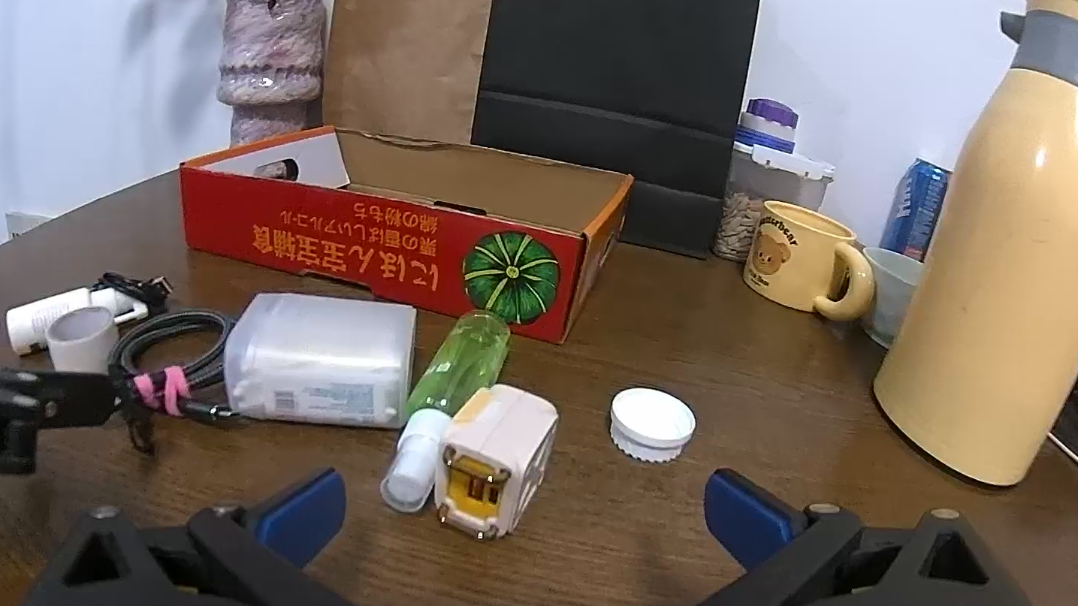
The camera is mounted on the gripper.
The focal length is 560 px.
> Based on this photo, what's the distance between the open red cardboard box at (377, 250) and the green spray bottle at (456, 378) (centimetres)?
14.1 cm or so.
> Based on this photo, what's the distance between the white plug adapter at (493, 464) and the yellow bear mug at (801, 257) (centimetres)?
37.9 cm or so.
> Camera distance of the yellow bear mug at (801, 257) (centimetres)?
It's about 44.8 cm away.
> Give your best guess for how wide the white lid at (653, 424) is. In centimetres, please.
Around 4.2 cm across.
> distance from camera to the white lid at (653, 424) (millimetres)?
It's roughly 260 mm from the lens.
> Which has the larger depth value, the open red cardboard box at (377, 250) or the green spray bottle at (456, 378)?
the open red cardboard box
